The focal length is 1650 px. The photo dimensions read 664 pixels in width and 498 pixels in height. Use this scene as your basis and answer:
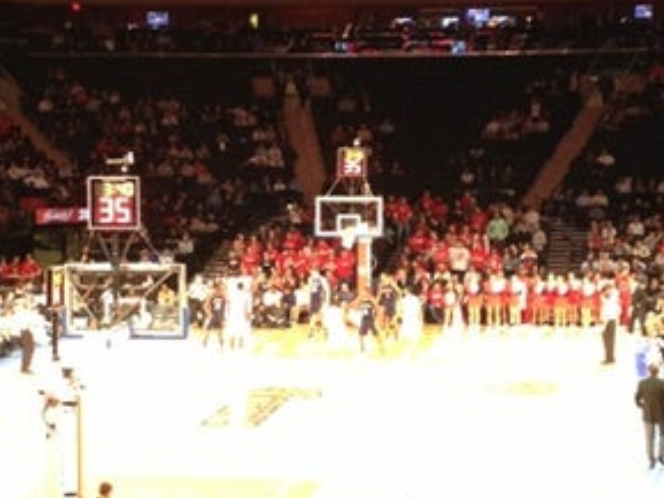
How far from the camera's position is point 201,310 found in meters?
33.8

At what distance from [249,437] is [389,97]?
24530mm

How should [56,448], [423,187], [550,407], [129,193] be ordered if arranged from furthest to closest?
[423,187] → [550,407] → [129,193] → [56,448]

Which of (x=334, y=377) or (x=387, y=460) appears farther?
(x=334, y=377)

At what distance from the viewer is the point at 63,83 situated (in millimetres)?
45771

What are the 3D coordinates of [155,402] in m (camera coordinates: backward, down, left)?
(-25.11, 2.36, 2.71)

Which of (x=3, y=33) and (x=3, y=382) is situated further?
(x=3, y=33)

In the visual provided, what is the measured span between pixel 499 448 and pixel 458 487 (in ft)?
7.47

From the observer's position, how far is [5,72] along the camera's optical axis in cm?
4570

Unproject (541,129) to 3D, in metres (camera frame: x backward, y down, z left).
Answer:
(-43.87, -3.16, -5.52)

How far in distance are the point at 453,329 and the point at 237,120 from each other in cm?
1312

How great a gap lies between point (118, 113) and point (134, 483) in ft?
84.7

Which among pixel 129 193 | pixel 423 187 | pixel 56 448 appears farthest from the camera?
pixel 423 187

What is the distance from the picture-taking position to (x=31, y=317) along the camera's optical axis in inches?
1234

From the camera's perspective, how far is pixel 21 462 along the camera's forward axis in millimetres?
20746

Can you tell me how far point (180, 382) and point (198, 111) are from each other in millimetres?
18871

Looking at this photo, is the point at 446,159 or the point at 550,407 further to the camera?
the point at 446,159

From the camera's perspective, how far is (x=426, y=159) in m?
43.6

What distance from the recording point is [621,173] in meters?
41.8

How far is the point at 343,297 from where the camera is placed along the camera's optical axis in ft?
105

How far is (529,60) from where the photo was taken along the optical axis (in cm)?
4640

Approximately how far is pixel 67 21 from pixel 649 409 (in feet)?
107

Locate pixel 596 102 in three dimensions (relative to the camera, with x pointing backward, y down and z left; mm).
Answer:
(-44811, -3970, -7122)
